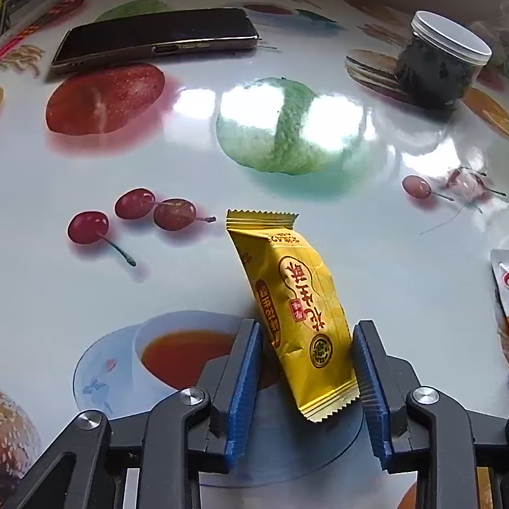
1. To get to the phone in this view, which way must the yellow snack bar packet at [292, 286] slide, left or right?
left
2. Is the width of the yellow snack bar packet under 5 centimeters? (yes/no)
yes
3. In the camera image, is the yellow snack bar packet up or down from the phone?
down
4. is the phone closer to the camera than the yellow snack bar packet or farther? one word please
farther
